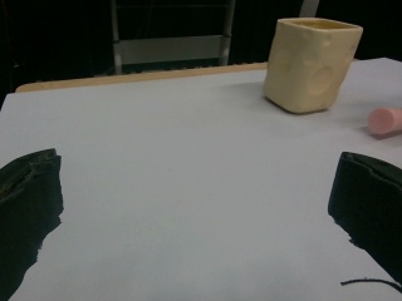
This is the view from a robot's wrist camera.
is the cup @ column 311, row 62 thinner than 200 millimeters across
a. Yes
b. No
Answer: a
